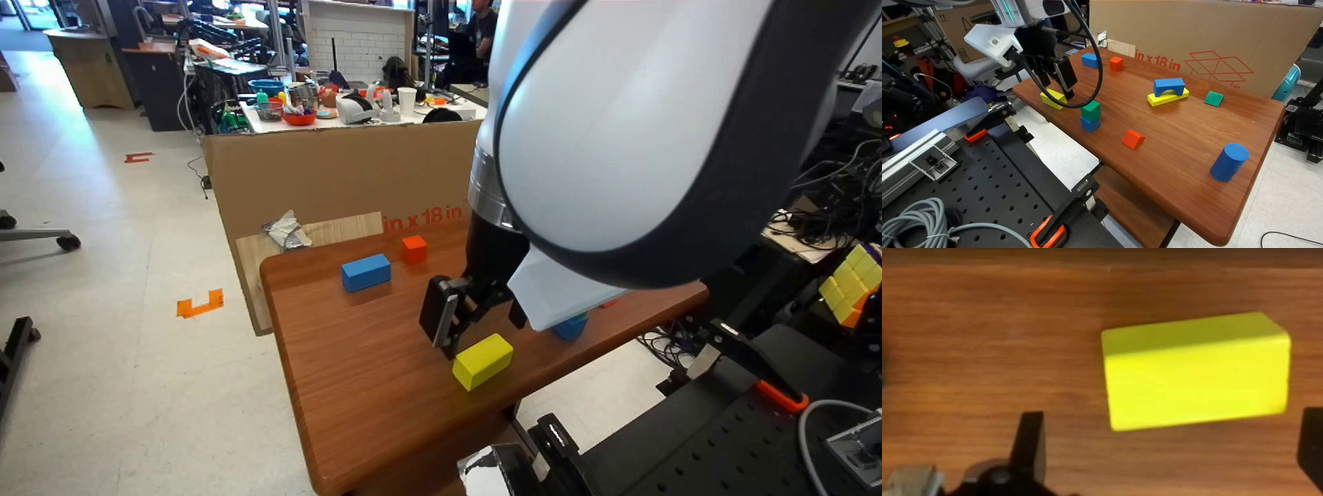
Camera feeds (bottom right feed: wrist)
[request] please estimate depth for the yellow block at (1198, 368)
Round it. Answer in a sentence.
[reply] The camera is separated from the yellow block at (1198, 368) by 16 centimetres.
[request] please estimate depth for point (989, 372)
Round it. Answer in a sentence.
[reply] The camera is separated from point (989, 372) by 19 centimetres.
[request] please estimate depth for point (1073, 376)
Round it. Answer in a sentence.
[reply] The camera is separated from point (1073, 376) by 19 centimetres.
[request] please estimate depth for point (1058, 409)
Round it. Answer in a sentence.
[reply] The camera is separated from point (1058, 409) by 19 centimetres.
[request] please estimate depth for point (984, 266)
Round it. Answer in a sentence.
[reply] The camera is separated from point (984, 266) by 17 centimetres.
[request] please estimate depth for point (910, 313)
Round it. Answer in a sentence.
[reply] The camera is separated from point (910, 313) by 18 centimetres.
